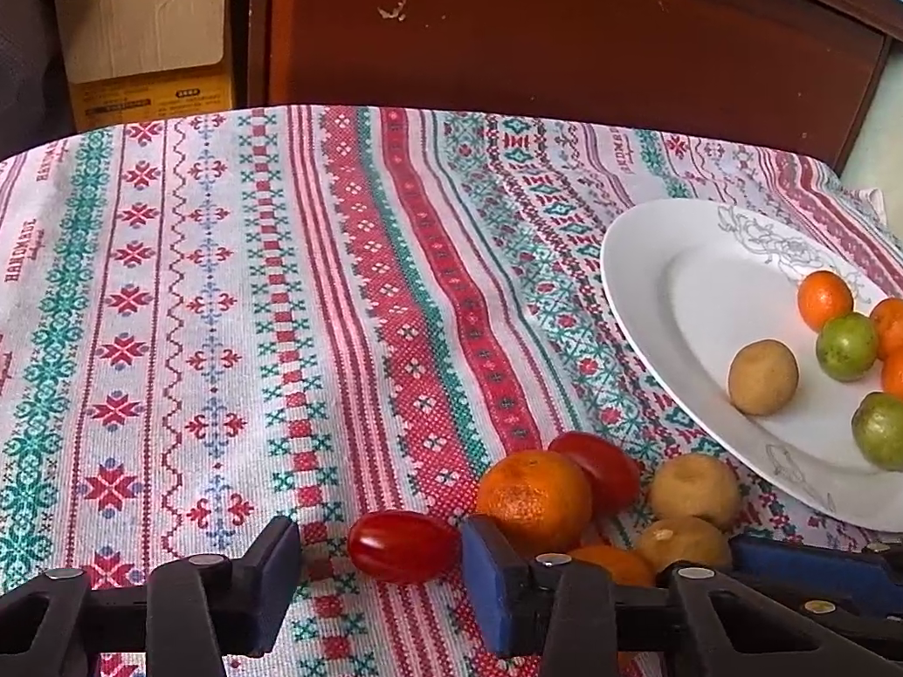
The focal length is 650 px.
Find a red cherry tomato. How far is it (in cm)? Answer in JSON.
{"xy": [403, 544], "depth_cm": 16.1}
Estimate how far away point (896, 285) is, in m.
0.323
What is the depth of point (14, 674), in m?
0.062
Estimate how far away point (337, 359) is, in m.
0.216
